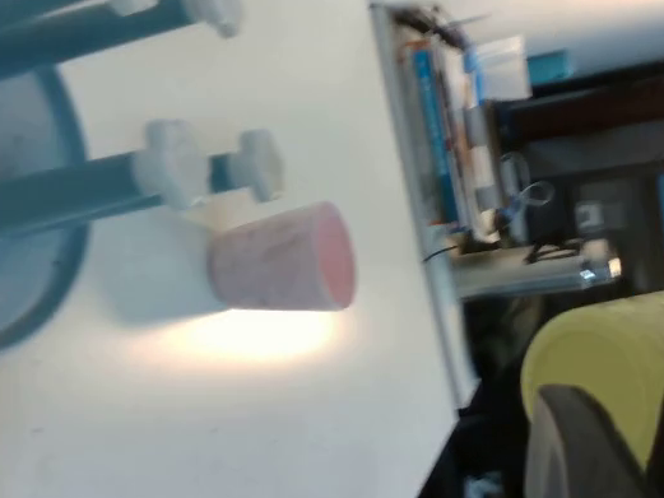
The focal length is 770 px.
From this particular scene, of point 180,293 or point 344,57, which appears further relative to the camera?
point 344,57

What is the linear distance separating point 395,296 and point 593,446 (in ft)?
3.070

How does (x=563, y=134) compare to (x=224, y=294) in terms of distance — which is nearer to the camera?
(x=224, y=294)

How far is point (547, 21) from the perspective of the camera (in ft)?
4.867

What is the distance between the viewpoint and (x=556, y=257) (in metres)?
1.278

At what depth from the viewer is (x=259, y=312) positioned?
64.2 cm

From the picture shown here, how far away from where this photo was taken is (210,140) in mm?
630

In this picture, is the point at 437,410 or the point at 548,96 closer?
the point at 437,410

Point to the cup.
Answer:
(635, 343)

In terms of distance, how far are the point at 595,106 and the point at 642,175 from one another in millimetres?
256

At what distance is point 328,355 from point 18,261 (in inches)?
16.51

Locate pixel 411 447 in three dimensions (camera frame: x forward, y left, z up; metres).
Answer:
(0.964, -0.099, -0.249)

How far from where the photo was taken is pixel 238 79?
0.703 metres

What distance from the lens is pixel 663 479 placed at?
0.110 m

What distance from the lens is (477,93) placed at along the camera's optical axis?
4.262 feet

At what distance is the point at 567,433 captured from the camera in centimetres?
9.4

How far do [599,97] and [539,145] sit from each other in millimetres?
226

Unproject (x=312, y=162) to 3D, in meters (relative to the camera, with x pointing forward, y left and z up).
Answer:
(0.840, 0.021, 0.095)
